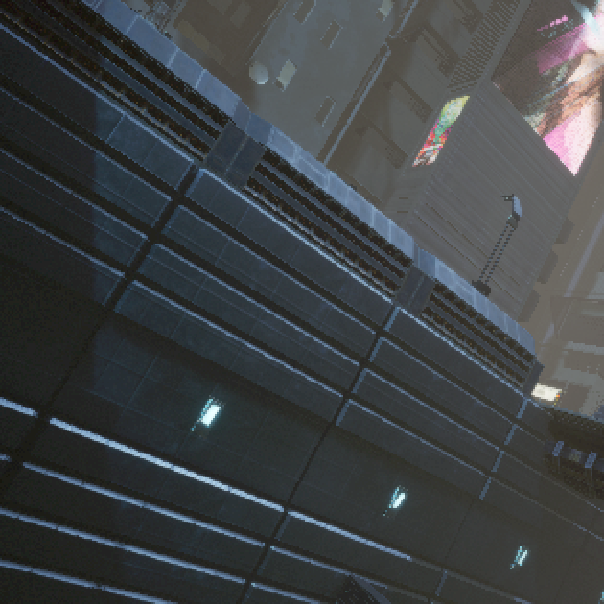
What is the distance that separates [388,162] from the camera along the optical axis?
32270mm

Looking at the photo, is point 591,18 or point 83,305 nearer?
point 83,305

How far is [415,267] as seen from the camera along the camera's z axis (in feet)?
55.9

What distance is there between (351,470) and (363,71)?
20.3m

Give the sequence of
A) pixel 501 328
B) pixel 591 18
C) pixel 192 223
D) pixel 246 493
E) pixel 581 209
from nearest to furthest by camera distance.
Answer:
pixel 192 223, pixel 246 493, pixel 501 328, pixel 591 18, pixel 581 209

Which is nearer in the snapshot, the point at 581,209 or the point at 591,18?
the point at 591,18

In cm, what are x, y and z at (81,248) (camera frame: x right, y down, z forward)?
(-423, -102, 1341)

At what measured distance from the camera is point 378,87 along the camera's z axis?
31.7 m

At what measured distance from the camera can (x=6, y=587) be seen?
13.1m

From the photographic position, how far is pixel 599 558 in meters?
21.0

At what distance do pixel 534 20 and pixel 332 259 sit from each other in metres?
46.4

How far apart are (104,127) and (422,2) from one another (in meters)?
28.2

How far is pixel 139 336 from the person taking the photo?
14.0 meters

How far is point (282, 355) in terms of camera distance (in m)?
15.2

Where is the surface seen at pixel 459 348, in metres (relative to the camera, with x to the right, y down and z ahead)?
(4.79, 1.39, 17.91)

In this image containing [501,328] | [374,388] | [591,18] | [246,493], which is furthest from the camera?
[591,18]

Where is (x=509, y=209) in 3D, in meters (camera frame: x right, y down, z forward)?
(11.32, -5.00, 32.13)

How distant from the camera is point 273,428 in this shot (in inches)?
606

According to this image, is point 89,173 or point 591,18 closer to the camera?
point 89,173

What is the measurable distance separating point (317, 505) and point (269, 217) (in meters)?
7.48

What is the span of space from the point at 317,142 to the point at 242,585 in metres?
19.9

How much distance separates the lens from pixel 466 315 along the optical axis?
18030 mm

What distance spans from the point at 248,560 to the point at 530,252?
24577mm
